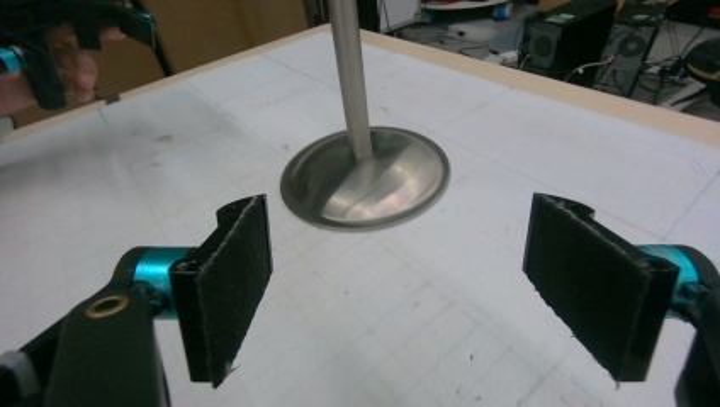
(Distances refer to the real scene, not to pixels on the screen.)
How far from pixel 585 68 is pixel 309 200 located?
5.226 feet

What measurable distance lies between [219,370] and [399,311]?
0.157 meters

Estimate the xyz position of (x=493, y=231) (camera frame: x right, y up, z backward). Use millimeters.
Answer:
(92, -20, -255)

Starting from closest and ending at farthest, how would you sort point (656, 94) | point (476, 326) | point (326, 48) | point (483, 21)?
1. point (476, 326)
2. point (326, 48)
3. point (656, 94)
4. point (483, 21)

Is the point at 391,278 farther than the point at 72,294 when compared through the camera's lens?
No

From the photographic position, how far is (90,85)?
1.168 feet

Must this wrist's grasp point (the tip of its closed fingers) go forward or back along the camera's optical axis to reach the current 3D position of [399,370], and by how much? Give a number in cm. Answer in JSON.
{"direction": "forward", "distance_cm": 7.8}

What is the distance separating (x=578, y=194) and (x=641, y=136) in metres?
0.107

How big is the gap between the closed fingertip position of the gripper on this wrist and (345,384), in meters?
0.116

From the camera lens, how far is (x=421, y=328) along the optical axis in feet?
0.678

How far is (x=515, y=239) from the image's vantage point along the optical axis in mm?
247

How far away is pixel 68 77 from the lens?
359 millimetres

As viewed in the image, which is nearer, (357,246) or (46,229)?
(357,246)

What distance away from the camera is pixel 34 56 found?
25.8 cm

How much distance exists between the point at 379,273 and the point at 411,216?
2.20 inches

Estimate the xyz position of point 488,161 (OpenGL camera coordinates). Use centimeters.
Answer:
(11.0, 3.5, -31.5)

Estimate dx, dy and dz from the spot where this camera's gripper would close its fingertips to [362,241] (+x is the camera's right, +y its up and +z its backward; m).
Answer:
(-0.007, -0.021, -0.151)

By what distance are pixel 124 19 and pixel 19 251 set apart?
0.220m

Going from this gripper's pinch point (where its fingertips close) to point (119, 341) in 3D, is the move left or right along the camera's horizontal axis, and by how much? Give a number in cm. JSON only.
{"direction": "left", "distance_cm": 4.3}

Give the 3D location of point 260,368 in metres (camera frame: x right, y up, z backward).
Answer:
(-0.054, -0.090, -0.200)

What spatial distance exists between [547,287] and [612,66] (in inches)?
68.65

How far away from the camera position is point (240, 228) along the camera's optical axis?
0.274 ft

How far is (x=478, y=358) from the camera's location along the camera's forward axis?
0.190 m

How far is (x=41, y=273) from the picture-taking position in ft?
0.911

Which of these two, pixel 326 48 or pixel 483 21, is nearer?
pixel 326 48

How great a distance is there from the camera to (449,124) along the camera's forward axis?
0.370 m

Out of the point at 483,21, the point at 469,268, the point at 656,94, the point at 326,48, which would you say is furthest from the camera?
the point at 483,21
